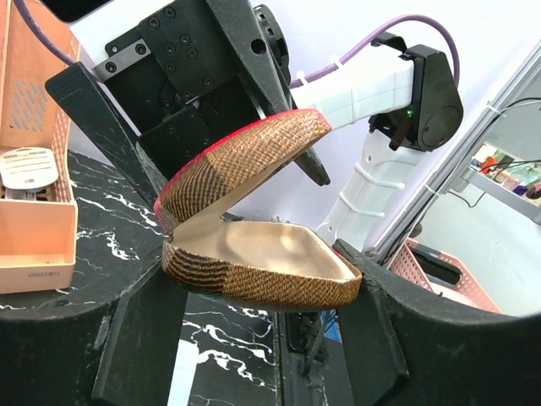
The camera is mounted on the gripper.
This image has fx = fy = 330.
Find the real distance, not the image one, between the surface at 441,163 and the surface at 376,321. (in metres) Estimated: 0.762 metres.
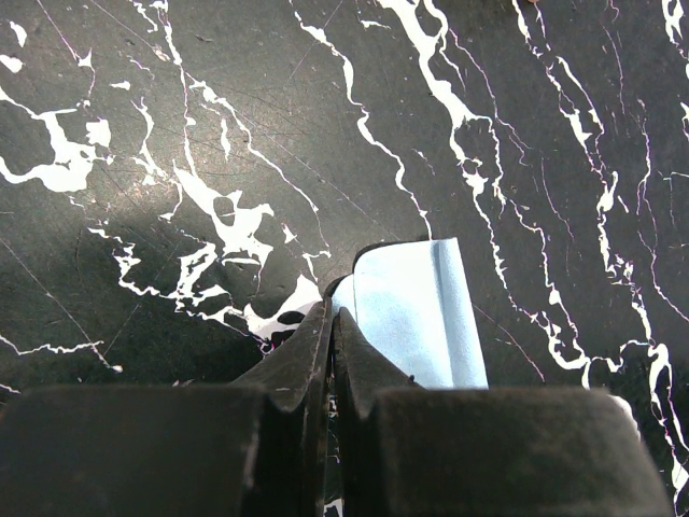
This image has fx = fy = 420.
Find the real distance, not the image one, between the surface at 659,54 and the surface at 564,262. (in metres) Estimated: 0.122 metres.
